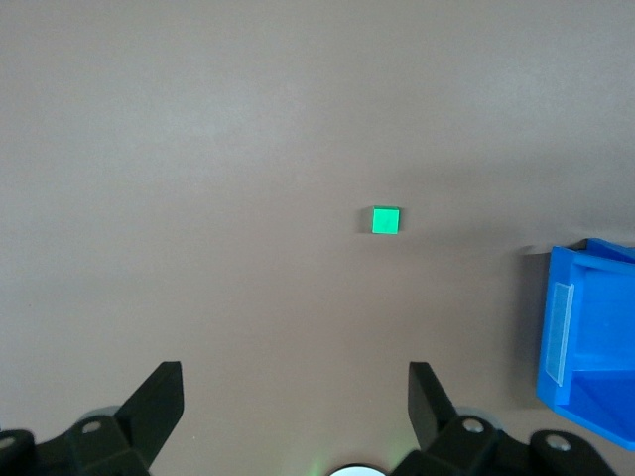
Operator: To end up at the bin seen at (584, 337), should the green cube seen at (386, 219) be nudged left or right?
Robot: right
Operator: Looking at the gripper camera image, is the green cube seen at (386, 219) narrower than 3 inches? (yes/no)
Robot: yes
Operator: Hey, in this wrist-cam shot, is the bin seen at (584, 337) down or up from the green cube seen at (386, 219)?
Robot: down
